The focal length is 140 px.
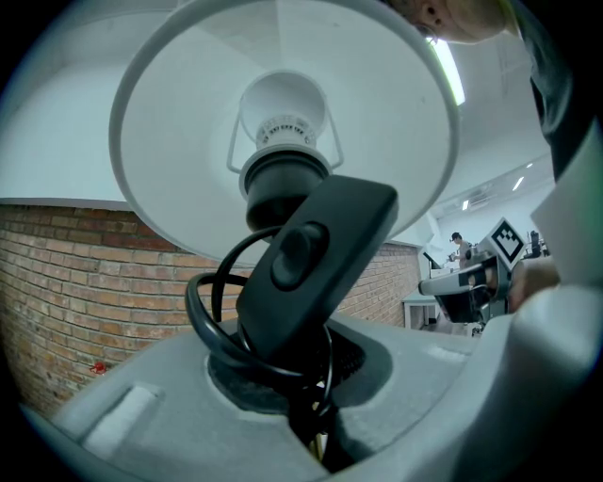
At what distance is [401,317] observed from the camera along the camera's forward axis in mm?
1345

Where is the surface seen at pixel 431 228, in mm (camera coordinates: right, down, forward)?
(2459, -214, 2085)

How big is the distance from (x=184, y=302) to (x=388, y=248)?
182.0cm

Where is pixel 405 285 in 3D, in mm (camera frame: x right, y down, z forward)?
(1394, 609, 1578)

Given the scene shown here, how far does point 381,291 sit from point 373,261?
29.9cm

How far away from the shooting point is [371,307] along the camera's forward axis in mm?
1052

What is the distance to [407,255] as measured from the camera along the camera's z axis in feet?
6.108

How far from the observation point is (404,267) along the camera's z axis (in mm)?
1684

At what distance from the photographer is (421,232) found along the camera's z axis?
212.9 centimetres

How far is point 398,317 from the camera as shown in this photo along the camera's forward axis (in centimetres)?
129.1

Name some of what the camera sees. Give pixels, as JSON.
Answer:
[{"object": "glossy black cord", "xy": [195, 302]}]

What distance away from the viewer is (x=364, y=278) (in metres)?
1.078

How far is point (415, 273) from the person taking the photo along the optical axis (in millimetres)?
1930
